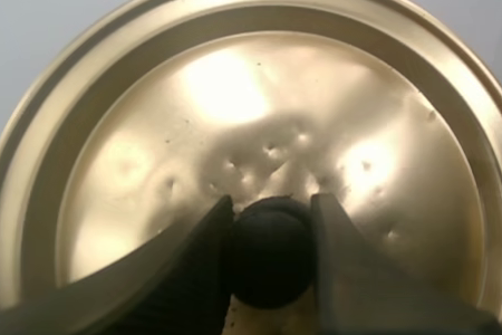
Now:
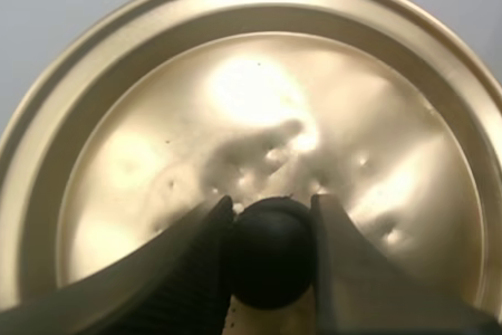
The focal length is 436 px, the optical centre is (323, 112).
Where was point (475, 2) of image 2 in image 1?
[477, 1]
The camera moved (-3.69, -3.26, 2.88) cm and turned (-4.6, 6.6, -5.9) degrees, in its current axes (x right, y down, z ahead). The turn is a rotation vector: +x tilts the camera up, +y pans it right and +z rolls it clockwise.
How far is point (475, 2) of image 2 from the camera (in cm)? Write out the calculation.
Match in image 1: (477, 1)
Lens distortion: small
Corrected for the turn = (477, 1) rotated by (4.6, -6.6, 5.9) degrees = (437, -19)
Disparity in x = 437 - 475 = -38 px
Pixels from centre = 437 - 323 = 114 px
Depth = (focal length * move right - pixels from centre * move ahead) / disparity = (436 * (-3.69) - 114 * 2.88) / (-38) = (-1608.84 - 328.32) / (-38) = -1937.16 / (-38) = 51.0 cm
